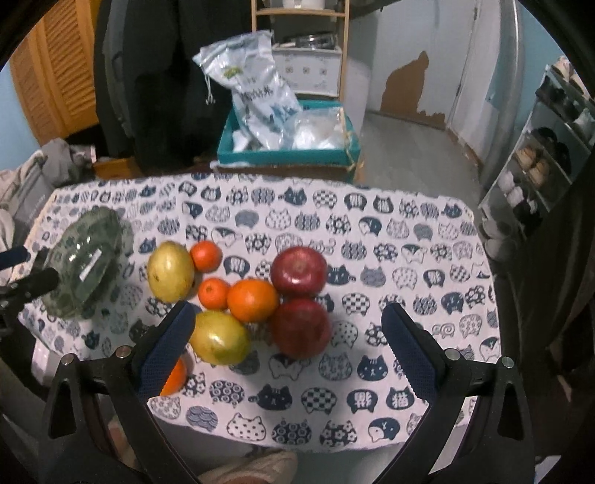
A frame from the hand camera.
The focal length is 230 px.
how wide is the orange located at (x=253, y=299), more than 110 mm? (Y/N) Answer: N
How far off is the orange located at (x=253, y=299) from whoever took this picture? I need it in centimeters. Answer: Approximately 24.7 cm.
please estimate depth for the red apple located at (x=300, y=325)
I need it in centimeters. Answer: Close to 22.7 cm.
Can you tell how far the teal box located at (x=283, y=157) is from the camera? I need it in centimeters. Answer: Roughly 51.2 cm.
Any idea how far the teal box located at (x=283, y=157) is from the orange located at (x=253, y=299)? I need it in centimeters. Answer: ~37.2 cm
